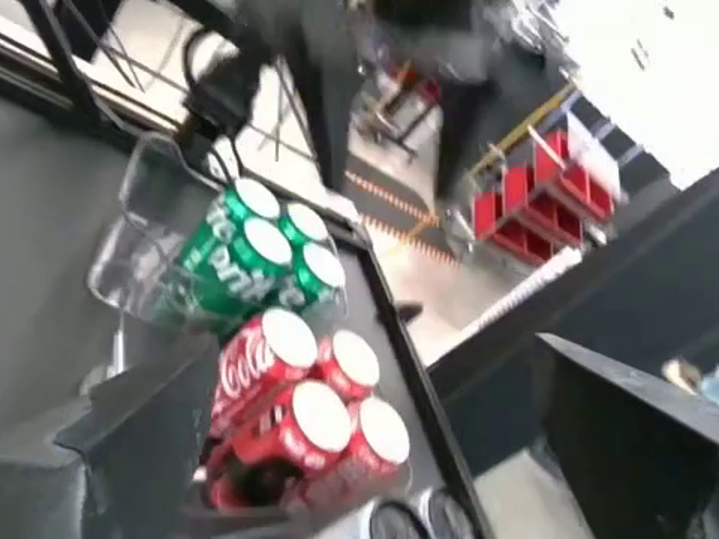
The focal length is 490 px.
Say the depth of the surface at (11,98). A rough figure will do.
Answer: roughly 0.5 m
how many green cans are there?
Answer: there are four green cans.
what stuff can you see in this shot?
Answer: drink cans, a clear container, cables, red bins, gripper jaws
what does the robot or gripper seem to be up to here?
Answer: it looks like it's sorting or picking up drink cans grouped by colour.
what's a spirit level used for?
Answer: it's used to check whether a surface is perfectly horizontal or vertical.
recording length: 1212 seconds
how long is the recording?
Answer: the recording is 1212 seconds long.
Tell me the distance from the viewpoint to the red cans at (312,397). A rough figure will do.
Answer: roughly 0.4 m
